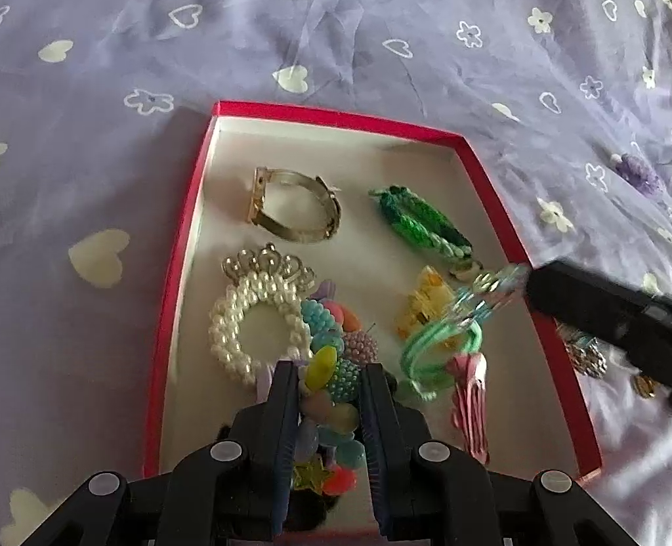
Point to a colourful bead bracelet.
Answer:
(331, 366)

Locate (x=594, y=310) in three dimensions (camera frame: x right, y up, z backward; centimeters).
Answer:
(8.4, -1.2, -11.2)

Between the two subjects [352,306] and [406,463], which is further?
[352,306]

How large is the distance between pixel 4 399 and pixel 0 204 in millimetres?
132

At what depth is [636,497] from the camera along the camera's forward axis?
0.163 meters

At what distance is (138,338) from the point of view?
0.176 meters

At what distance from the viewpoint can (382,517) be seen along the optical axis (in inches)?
2.71

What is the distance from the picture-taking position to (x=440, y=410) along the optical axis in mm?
183

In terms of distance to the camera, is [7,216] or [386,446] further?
[7,216]

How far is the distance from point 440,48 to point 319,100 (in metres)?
0.210

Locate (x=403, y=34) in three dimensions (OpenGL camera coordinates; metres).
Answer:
(0.084, 0.290, -0.428)

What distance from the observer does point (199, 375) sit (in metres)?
0.176

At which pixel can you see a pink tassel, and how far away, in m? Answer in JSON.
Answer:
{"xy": [468, 409], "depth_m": 0.177}

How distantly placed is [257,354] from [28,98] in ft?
0.951

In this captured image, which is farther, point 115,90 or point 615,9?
point 615,9

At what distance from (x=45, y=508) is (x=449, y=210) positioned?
0.308 meters

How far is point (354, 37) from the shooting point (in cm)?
40.2

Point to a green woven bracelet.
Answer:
(419, 225)

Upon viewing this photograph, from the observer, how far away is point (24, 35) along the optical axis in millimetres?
271

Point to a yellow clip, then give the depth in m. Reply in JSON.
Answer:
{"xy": [422, 304], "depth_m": 0.208}

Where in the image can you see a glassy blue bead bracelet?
(485, 294)

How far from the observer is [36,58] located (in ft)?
0.868

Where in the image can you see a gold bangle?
(294, 205)
